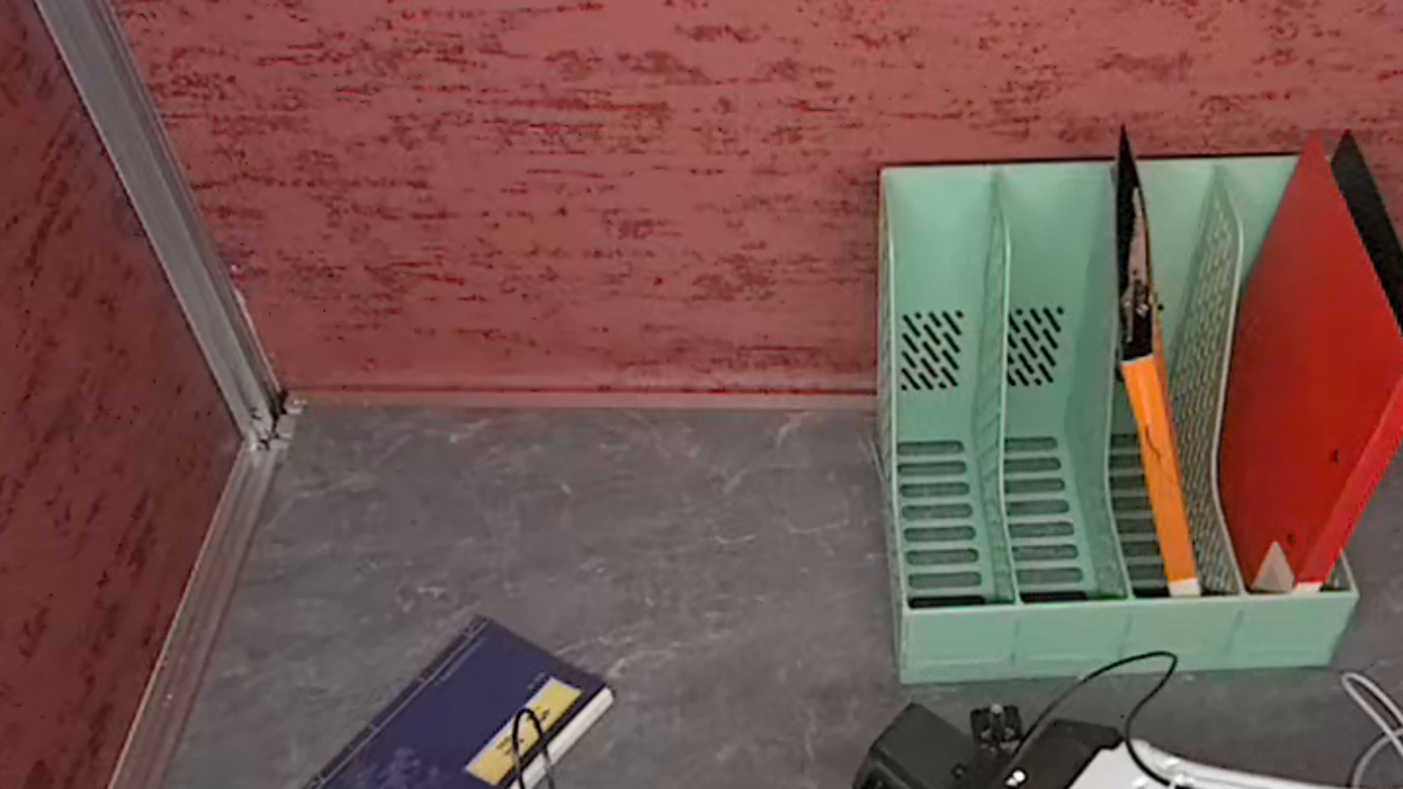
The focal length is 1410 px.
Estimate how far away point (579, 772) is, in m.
1.00
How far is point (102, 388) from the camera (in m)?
1.03
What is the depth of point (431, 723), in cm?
102.1
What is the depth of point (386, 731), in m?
1.02
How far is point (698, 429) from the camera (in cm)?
121.9
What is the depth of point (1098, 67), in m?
1.01
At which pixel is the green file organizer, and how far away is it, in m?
(1022, 519), 1.154 m
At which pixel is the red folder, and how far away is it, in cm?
(1314, 353), 99.7 cm
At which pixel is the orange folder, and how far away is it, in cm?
(1135, 265), 90.0 cm
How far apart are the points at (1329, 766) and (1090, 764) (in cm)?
42.2
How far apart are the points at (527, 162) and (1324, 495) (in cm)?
63.8
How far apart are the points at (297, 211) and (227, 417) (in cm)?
22.3
